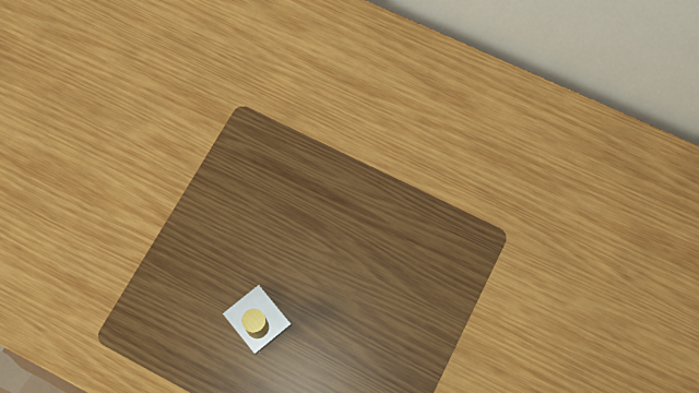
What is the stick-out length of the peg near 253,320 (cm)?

Approx. 4.8 centimetres.

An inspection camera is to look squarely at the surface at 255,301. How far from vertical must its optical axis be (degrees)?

Approx. 0 deg.

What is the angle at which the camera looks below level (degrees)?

Approx. 71 deg.

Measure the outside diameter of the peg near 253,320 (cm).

Approx. 3.0 centimetres.

